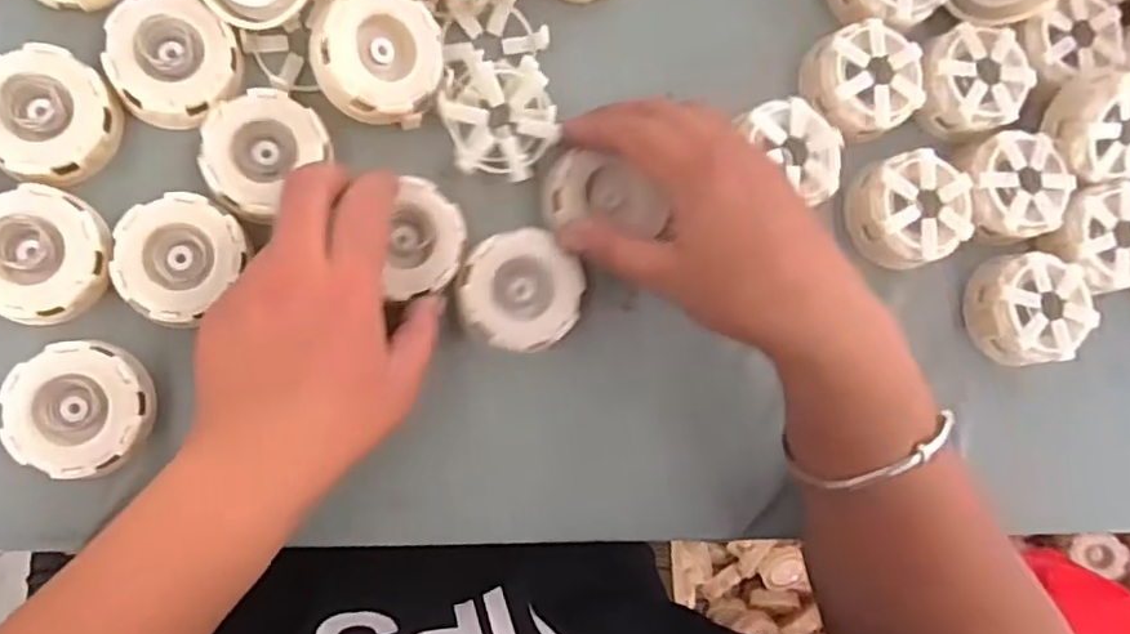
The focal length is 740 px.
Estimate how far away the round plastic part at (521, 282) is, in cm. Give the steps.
Endpoints: (456, 290), (585, 290)
True size: about 6.6 cm
Size in the image = 585 - 456 = 129 px
Depth = focal length * true size / size in the image = 740 * 6.6 / 129 = 37.9 cm
